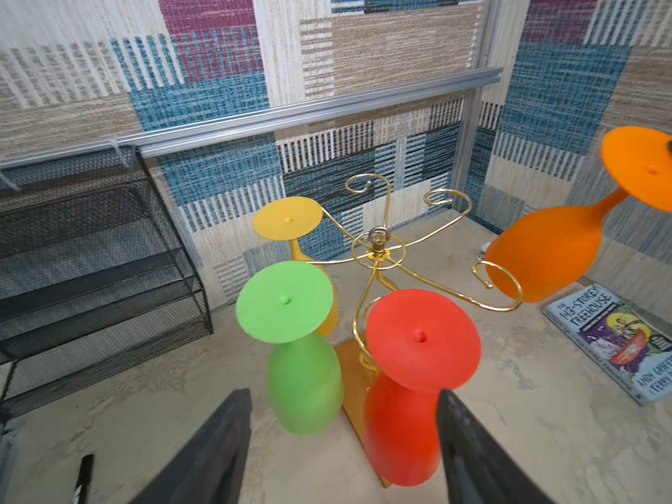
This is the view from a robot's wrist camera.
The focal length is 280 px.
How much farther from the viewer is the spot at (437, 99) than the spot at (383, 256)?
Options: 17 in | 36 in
17 in
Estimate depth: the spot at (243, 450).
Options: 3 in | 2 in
3 in
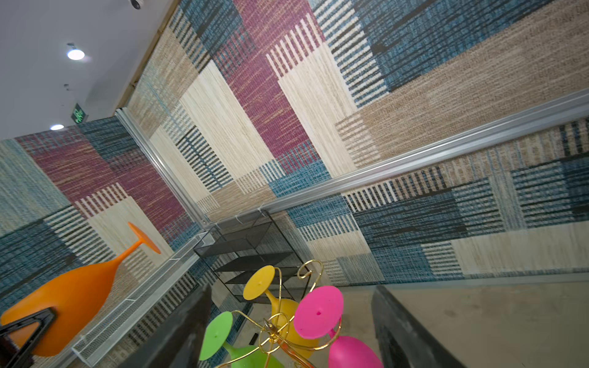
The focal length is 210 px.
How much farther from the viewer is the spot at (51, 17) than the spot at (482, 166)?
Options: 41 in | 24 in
41 in
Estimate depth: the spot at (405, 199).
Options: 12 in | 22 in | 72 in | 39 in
22 in
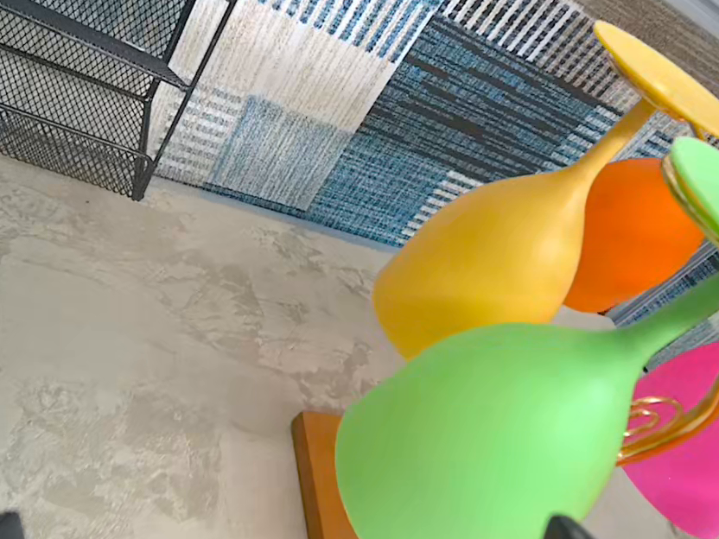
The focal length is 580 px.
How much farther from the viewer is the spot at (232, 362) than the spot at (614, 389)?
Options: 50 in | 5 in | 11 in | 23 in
11 in
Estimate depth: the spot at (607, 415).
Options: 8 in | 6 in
8 in
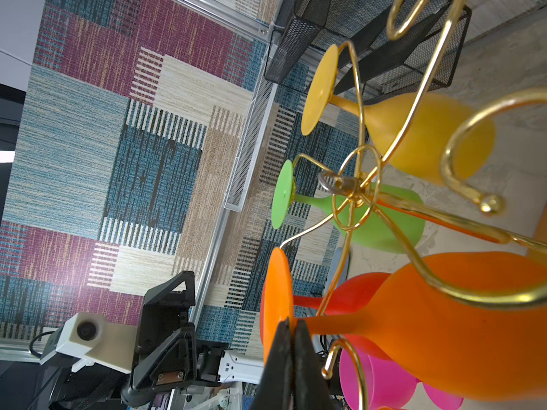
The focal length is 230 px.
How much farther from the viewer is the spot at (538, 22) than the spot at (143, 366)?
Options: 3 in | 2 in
3 in
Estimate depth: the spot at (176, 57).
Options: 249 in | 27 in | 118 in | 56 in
27 in
